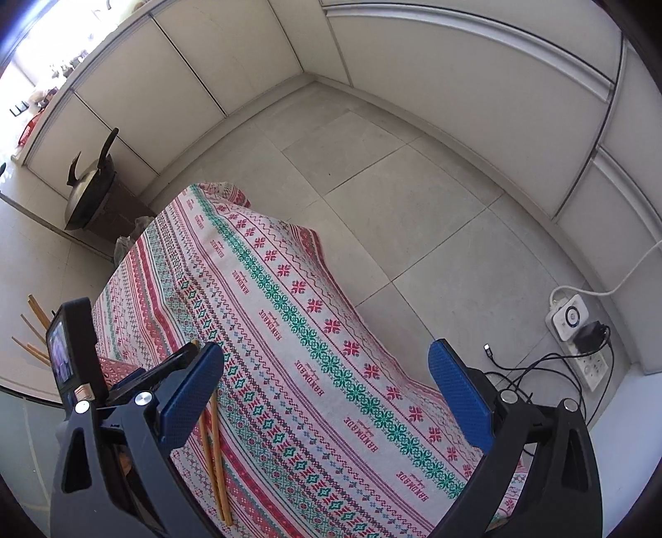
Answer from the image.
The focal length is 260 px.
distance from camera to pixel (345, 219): 61.3 centimetres
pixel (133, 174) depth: 84.6 centimetres
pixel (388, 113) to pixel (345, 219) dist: 46.1 centimetres
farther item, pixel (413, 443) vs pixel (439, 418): Pixel (439, 418)
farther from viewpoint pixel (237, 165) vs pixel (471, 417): Pixel (237, 165)
